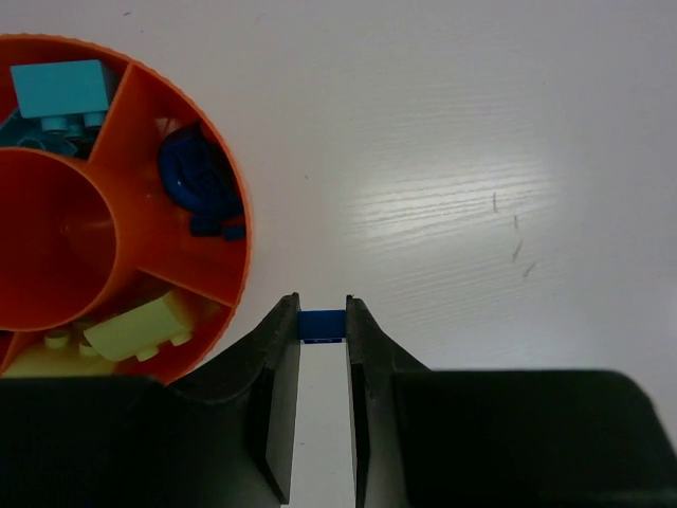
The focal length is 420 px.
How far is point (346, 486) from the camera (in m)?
0.293
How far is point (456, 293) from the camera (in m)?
0.289
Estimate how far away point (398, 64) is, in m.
0.265
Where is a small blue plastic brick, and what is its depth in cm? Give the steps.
Location: (321, 327)
Edges: (322, 310), (322, 342)
Size in the image = 342 − 310 = 32 px
Real size ≈ 1.1 cm
Depth = focal length × real size / size in the image = 420 × 1.1 / 32 = 14.4 cm
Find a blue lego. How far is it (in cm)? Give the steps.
Location: (67, 95)
Edges: (63, 63), (69, 135)
Size in the image = √((69 − 63)² + (135 − 63)²) = 72 px
Real size ≈ 2.8 cm
Depth = focal length × real size / size in the image = 420 × 2.8 / 72 = 16.3 cm
